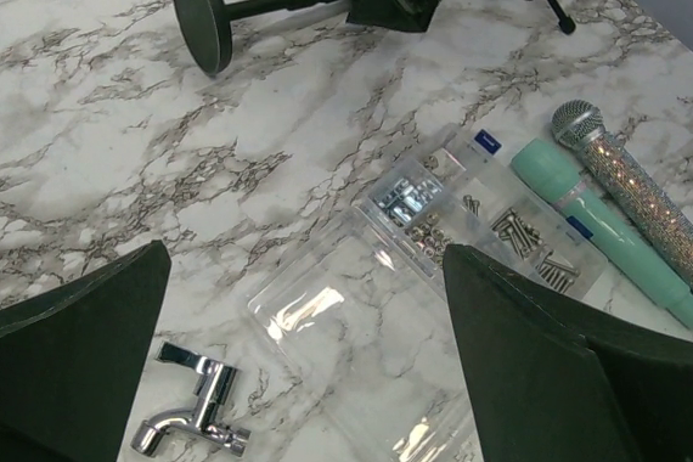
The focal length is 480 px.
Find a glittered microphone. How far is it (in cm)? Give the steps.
Position in the image: (642, 210)
Edges: (625, 212), (656, 183)
Size in pixels = sqrt((656 - 625)^2 + (212 - 183)^2) = 42 px
True size: about 4.1 cm
Distance = focal length * true size / size in pixels = 480 * 4.1 / 42 = 46.9 cm
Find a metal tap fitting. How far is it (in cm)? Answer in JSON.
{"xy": [191, 417], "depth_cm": 35.2}
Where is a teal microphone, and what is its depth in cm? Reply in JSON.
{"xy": [599, 229], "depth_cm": 45.4}
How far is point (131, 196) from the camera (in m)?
0.442
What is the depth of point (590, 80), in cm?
58.5
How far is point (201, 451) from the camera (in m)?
0.360
